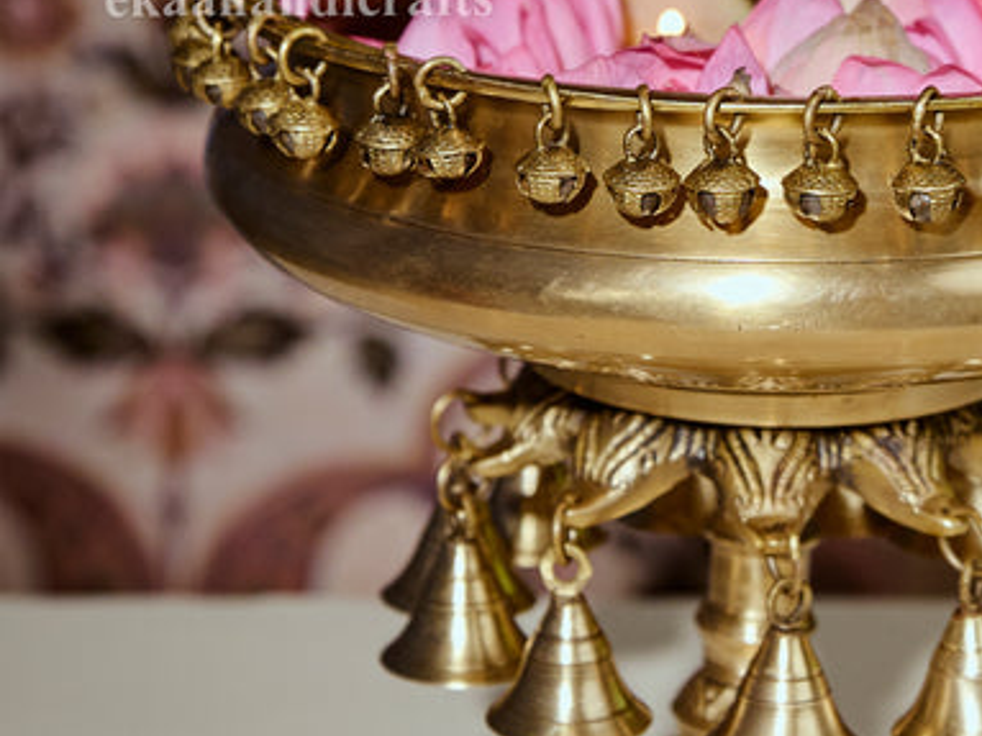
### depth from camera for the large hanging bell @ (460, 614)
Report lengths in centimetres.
I'd say 98.4 cm.

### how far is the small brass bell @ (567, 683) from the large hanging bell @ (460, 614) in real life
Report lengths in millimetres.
That's roughly 40 mm.

